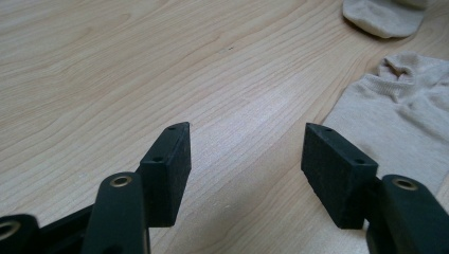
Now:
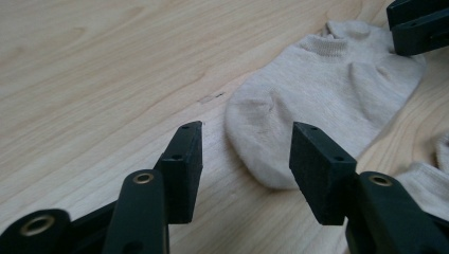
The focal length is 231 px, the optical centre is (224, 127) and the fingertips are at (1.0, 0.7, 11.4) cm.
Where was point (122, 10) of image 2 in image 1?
[155, 0]
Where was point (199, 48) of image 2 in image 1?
[214, 21]
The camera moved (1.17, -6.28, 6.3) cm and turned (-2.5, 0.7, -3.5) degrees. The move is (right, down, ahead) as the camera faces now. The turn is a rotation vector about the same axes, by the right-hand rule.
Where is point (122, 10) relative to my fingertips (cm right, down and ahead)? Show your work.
In image 1: (155, 0)
Lens distortion: small
With the camera's turn undone = (155, 0) rotated by (2.5, -0.7, 3.5) degrees = (159, -18)
Shift in x = 159 − 122 = 37 px
Pixels from centre = 159 − 224 = -65 px
Depth = (focal length × move right − pixels from centre × move ahead) ÷ shift = (231 × 1.17 − (-65) × 6.3) ÷ 37 = (270.27 − (-409.5)) ÷ 37 = 679.77 ÷ 37 = 18.4 cm
Right of the camera ≈ -8.3 cm
Down from the camera ≈ -9.5 cm
From the fingertips = (right, down, depth) − fingertips = (-8.3, -9.5, 18.4) − (1.0, 0.7, 11.4) = (-9.3, -10.2, 7.0) cm
Between the fingers? no
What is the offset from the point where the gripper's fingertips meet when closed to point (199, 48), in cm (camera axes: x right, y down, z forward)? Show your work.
In image 1: (214, 21)
Lens distortion: small
With the camera's turn undone = (214, 21) rotated by (2.5, -0.7, 3.5) degrees = (218, 8)
Shift in y = 8 − 48 = -40 px
Pixels from centre = 8 − 127 = -119 px
Depth = (focal length × move down − pixels from centre × move ahead) ÷ shift = (231 × (-6.28) − (-119) × 6.3) ÷ (-40) = (-1450.68 − (-749.7)) ÷ (-40) = -700.98 ÷ (-40) = 17.5 cm
Right of the camera = (x − centre x) × depth ÷ focal length = (199 − 224) × 17.5 ÷ 231 = -1.9 cm
Down from the camera = (y − centre y) × depth ÷ focal length = (48 − 127) × 17.5 ÷ 231 = -6.0 cm
From the fingertips = (right, down, depth) − fingertips = (-1.9, -6.0, 17.5) − (1.0, 0.7, 11.4) = (-2.9, -6.7, 6.1) cm
Between the fingers? no
